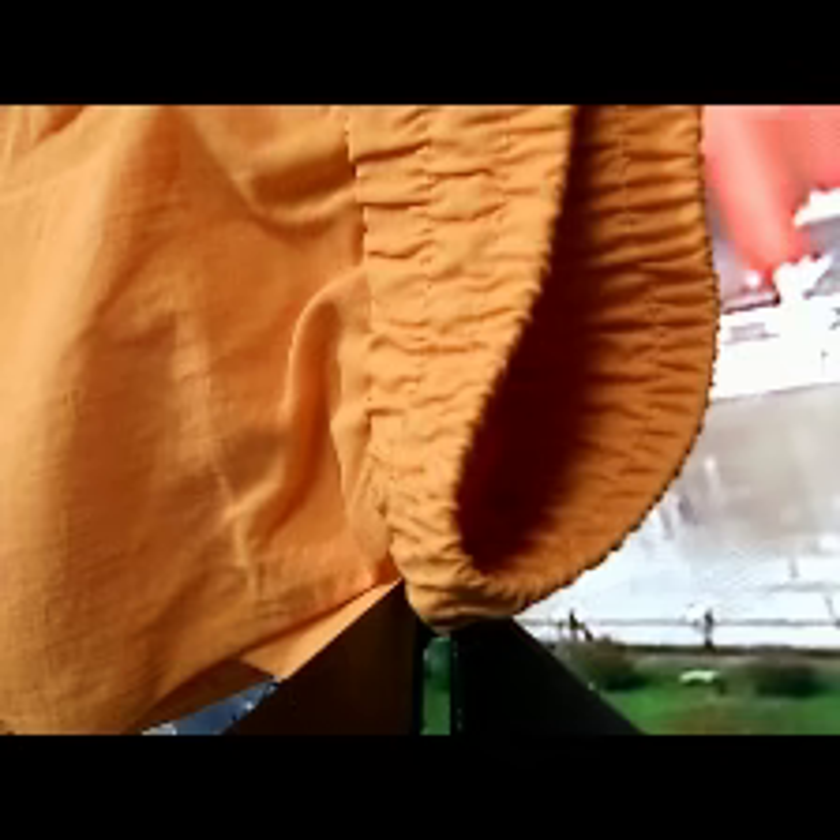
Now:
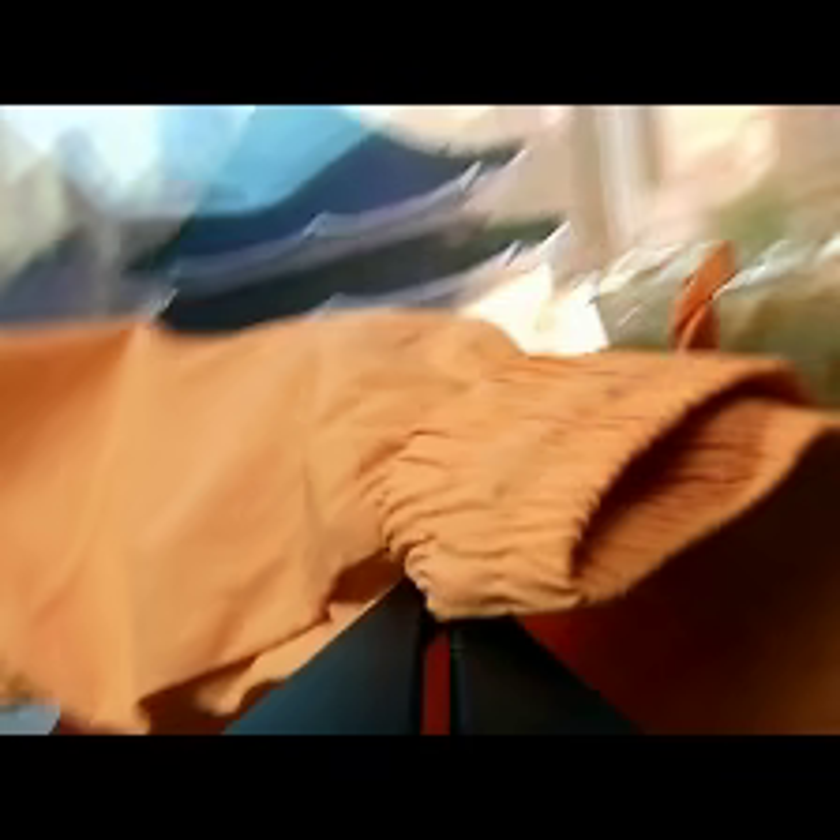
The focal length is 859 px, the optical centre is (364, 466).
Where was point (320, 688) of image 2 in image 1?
on the gripper
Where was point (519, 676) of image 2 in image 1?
on the gripper
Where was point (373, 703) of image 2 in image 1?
on the gripper
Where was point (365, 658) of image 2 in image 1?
on the gripper
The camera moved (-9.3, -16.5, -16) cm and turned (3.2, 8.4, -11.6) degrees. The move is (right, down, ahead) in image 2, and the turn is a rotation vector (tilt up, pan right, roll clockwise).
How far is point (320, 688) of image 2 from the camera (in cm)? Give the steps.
Same point in image 1: it moves with the camera, so can't triangulate
Estimated depth ≈ 11.4 cm
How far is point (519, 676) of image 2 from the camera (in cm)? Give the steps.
Same point in image 1: it moves with the camera, so can't triangulate
Estimated depth ≈ 11.8 cm
